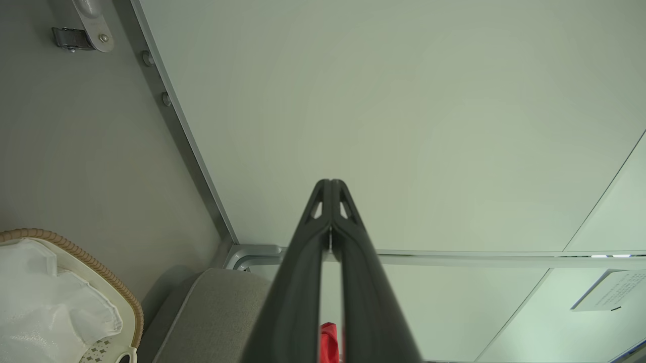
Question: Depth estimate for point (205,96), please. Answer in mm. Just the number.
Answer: 583

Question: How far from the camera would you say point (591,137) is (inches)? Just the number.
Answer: 21.0

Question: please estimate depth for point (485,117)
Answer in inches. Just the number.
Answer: 21.2

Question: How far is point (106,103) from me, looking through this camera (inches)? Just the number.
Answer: 19.2

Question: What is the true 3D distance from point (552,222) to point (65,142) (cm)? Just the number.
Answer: 118.5

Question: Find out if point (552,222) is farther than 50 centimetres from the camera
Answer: Yes

